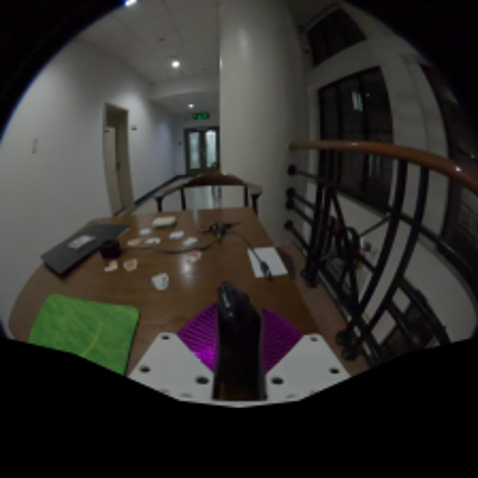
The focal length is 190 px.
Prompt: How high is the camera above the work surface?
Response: It's 202mm up.

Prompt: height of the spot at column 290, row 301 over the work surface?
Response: Its height is 0mm.

